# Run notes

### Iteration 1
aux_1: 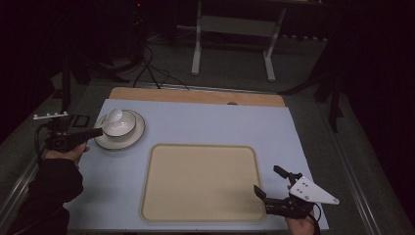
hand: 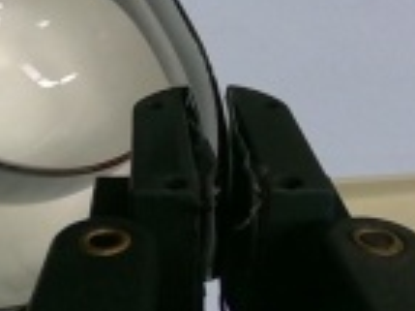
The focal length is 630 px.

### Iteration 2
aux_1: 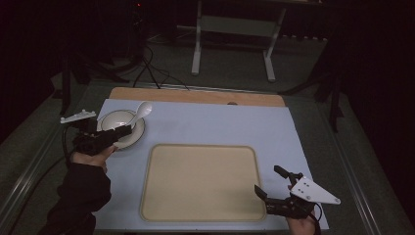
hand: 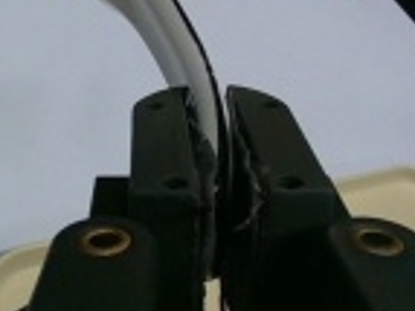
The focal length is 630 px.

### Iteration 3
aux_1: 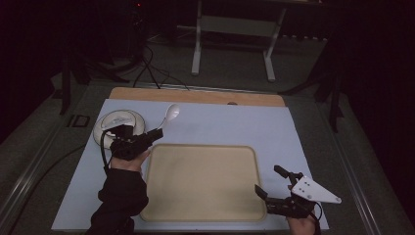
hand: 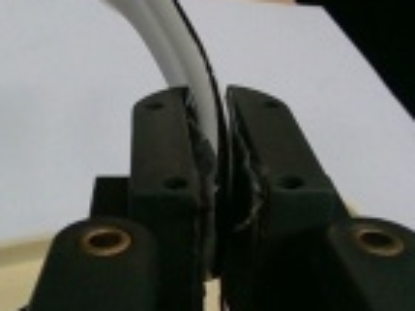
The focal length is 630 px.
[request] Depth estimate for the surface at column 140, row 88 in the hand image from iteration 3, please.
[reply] 43 cm
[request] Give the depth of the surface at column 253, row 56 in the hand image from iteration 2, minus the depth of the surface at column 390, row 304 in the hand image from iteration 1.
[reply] 44 cm
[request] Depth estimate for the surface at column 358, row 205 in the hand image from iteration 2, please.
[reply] 45 cm
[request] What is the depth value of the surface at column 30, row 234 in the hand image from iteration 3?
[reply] 31 cm
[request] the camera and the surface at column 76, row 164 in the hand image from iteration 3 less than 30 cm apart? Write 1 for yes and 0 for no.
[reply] 0
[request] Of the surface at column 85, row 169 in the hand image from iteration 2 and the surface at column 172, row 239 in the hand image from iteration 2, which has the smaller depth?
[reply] the surface at column 172, row 239 in the hand image from iteration 2
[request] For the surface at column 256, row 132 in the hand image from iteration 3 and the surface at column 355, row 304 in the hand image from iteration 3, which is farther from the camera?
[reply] the surface at column 256, row 132 in the hand image from iteration 3
